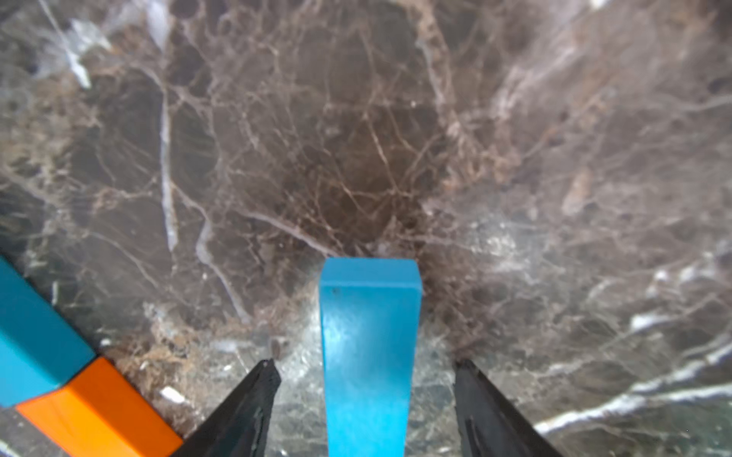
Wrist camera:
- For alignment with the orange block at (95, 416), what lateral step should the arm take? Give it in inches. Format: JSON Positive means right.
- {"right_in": -4.0}
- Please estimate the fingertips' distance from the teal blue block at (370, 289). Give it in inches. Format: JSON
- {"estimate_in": 1.7}
